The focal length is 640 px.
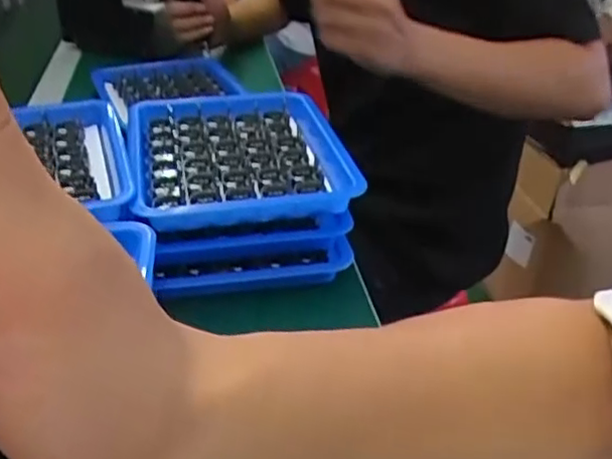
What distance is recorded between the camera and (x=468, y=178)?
108.0 cm

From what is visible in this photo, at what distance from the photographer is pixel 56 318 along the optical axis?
0.115 meters

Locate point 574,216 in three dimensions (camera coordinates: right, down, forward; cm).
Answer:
(58.3, -2.7, 139.7)

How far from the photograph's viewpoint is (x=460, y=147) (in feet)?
3.338

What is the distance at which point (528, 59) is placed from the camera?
0.737 metres

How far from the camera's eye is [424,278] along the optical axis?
0.915m

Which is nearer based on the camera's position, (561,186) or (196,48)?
(196,48)

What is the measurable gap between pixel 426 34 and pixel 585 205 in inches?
34.33

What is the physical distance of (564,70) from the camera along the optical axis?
752 millimetres

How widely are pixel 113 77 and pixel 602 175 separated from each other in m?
1.011

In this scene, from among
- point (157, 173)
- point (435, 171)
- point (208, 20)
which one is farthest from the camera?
point (435, 171)

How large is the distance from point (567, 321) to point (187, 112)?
0.409 meters

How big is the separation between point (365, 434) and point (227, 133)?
16.11 inches

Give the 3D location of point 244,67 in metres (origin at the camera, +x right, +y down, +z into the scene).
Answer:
(-0.096, -0.252, 1.002)

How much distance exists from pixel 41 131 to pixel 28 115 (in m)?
0.034

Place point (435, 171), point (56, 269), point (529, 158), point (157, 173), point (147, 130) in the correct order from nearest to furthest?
point (56, 269) → point (157, 173) → point (147, 130) → point (435, 171) → point (529, 158)

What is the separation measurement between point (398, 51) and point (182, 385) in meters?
0.561

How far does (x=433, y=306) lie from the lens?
37.24 inches

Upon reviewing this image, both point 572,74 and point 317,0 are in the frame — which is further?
point 572,74

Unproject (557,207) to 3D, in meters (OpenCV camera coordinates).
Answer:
(0.541, -0.047, 1.386)

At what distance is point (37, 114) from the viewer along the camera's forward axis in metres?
0.564

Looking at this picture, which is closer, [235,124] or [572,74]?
[235,124]

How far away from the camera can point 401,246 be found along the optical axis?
0.881 meters
